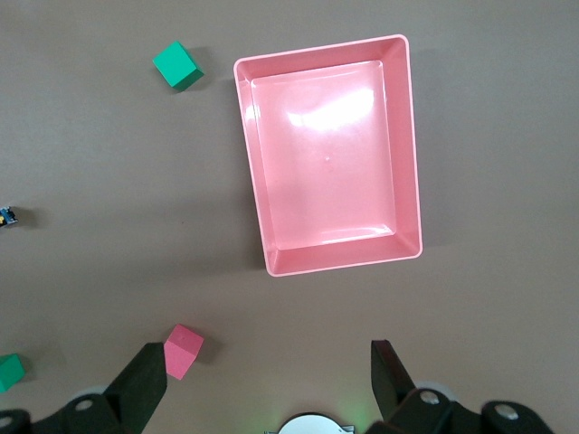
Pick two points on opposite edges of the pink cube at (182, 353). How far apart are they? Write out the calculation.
Actual span ≈ 6.2 cm
Edge pixels: (164, 343), (194, 361)
Span in pixels = √((194 − 164)² + (361 − 343)²) = 35 px
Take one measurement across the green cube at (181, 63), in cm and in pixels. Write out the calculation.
Actual span ≈ 5.1 cm
Edge pixels: (164, 77), (191, 56)
Span in pixels = √((191 − 164)² + (77 − 56)²) = 34 px
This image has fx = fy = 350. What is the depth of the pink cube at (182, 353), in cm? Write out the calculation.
Distance = focal length × actual span ÷ span in pixels = 350 × 6.2 ÷ 35 = 62.0 cm
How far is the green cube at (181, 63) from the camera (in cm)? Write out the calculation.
Distance = focal length × actual span ÷ span in pixels = 350 × 5.1 ÷ 34 = 52.5 cm
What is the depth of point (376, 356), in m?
0.138
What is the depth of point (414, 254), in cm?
53.7
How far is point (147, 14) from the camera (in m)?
0.551
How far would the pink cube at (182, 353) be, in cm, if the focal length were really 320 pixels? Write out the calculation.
Distance = focal length × actual span ÷ span in pixels = 320 × 6.2 ÷ 35 = 56.7 cm
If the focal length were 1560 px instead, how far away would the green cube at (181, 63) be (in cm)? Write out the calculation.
Distance = focal length × actual span ÷ span in pixels = 1560 × 5.1 ÷ 34 = 234.0 cm
